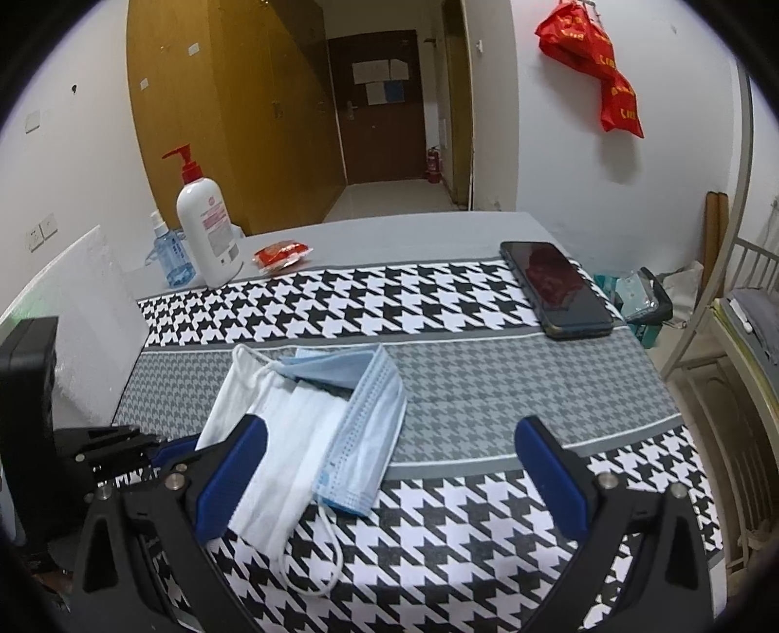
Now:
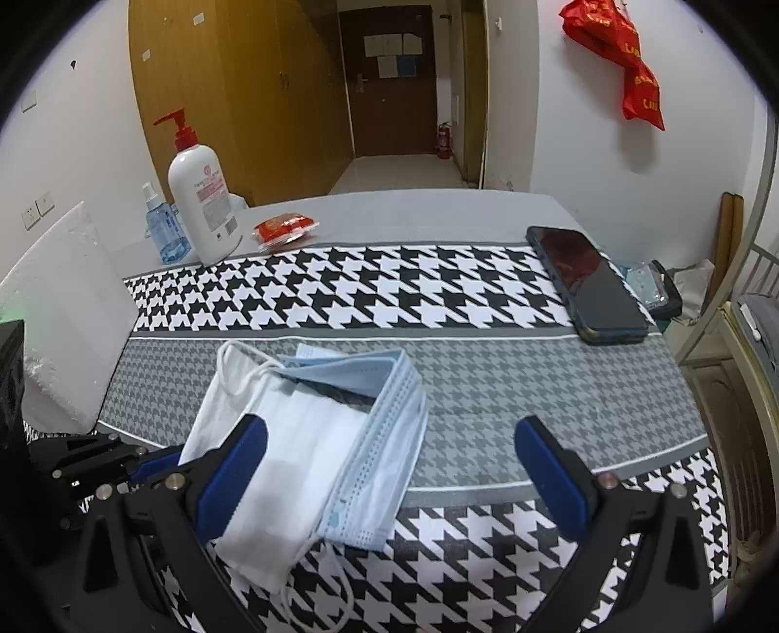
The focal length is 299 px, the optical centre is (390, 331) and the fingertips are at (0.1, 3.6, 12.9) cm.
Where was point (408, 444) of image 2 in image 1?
[388, 422]
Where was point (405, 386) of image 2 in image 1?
[383, 373]
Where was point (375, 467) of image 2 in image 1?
[359, 439]
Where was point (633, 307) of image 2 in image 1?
[599, 306]
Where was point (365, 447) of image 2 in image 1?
[350, 421]
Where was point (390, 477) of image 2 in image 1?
[373, 449]
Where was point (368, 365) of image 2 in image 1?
[354, 359]
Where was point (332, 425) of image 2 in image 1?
[327, 414]
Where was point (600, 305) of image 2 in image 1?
[567, 305]
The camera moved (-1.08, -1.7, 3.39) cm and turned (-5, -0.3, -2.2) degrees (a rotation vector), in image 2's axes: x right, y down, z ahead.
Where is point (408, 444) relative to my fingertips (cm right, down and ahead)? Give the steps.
Same point in image 1: (388, 422)
Lens distortion: small
With the camera's turn undone = (388, 422) rotated by (5, 0.3, 2.2) degrees = (387, 394)
Shift in y = 394 - 444 = -50 px
Pixels from centre = 394 - 331 = 63 px
Depth = (focal length · move down - pixels from centre · move ahead) / shift = (299 · (-1.7) - 63 · 3.39) / (-50) = (-508.3 - 213.57) / (-50) = -721.87 / (-50) = 14.4 cm
Right of the camera ≈ 0.9 cm
Down from the camera ≈ 5.7 cm
From the fingertips = (right, down, depth) - fingertips = (0.9, 5.7, 14.4) - (0.1, 3.6, 12.9) = (0.8, 2.1, 1.5) cm
If I closed now, would that point be between the fingertips? no
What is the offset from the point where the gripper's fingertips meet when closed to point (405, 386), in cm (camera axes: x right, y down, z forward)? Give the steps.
Same point in image 1: (383, 373)
Lens distortion: small
With the camera's turn undone = (383, 373) rotated by (5, 0.3, 2.2) degrees = (384, 346)
Shift in y = 346 - 386 = -40 px
Pixels from centre = 346 - 331 = 15 px
Depth = (focal length · move down - pixels from centre · move ahead) / shift = (299 · (-1.7) - 15 · 3.39) / (-40) = (-508.3 - 50.85) / (-40) = -559.15 / (-40) = 14.0 cm
Right of the camera = (x - centre x) · depth / focal length = (405 - 390) · 14.0 / 299 = 0.7 cm
Down from the camera = (y - centre y) · depth / focal length = (386 - 331) · 14.0 / 299 = 2.6 cm
From the fingertips = (right, down, depth) - fingertips = (0.7, 2.6, 14.0) - (0.1, 3.6, 12.9) = (0.6, -1.0, 1.1) cm
If I closed now, would that point be between the fingertips? maybe
